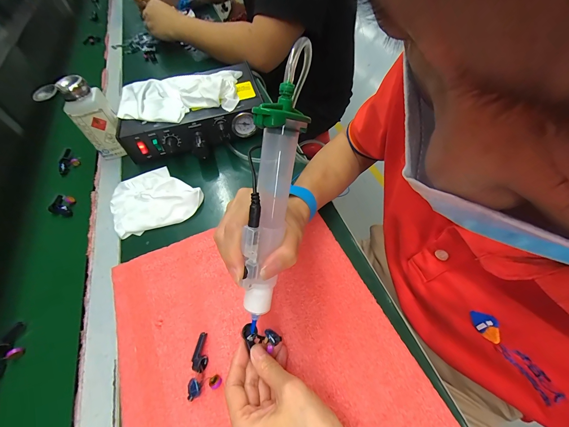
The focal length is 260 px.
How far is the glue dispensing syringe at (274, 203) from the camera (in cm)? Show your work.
Edge pixels: (289, 54), (269, 309)
True size ~ 19.0 cm
Size in the image = sqrt((289 - 269)**2 + (309 - 54)**2) = 256 px
Distance from the camera = focal length * true size / size in the image = 260 * 19.0 / 256 = 19.3 cm
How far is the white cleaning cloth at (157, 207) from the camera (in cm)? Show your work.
Edge pixels: (113, 220), (202, 192)
True size ~ 13.7 cm
Size in the image = sqrt((202 - 113)**2 + (220 - 192)**2) = 93 px
Distance from the camera = focal length * true size / size in the image = 260 * 13.7 / 93 = 38.3 cm
